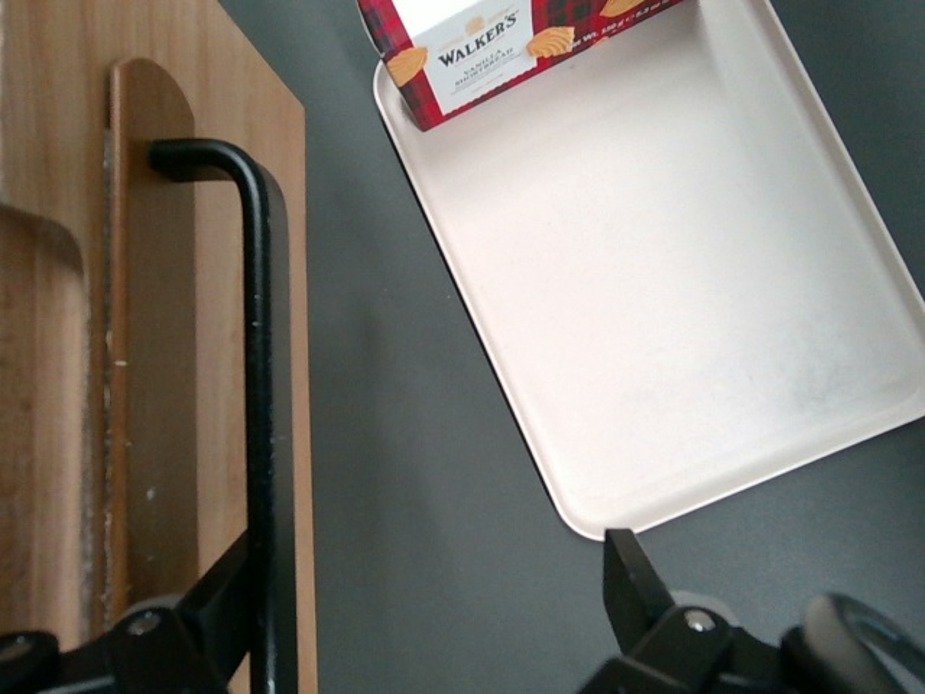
**Gripper needs to face the handle seen at x=259, y=362. What's the shift across and up/down, in inches? A rough figure will do. Format: JSON Use signs: + is left and up.**
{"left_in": 2, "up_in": 2}

**How far away from the viewer does the handle seen at x=259, y=362 sit, in inches? A rough figure will do. Format: JSON**
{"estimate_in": 5}

